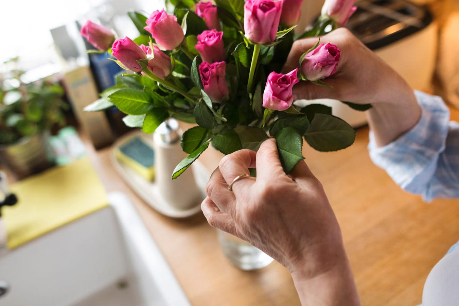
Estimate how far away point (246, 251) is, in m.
0.68
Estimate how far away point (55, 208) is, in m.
0.85
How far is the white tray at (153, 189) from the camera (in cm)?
83.0
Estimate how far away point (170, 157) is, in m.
0.73
